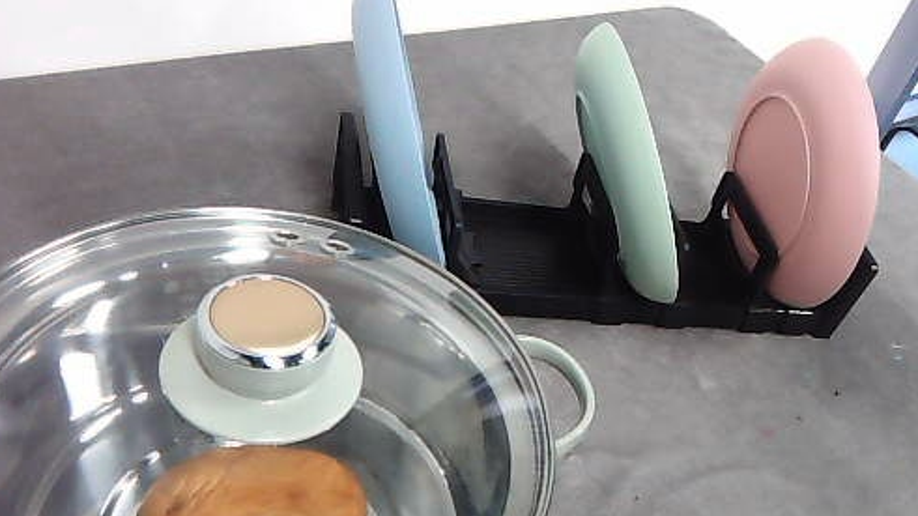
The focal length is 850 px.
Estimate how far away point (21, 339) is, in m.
0.349
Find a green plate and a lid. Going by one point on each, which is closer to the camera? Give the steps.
Green plate: at (610, 103), depth ≈ 53.4 cm
Lid: at (66, 425), depth ≈ 37.8 cm
Comparison: 37.8 < 53.4
Answer: lid
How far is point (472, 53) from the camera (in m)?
0.897
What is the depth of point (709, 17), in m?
1.217
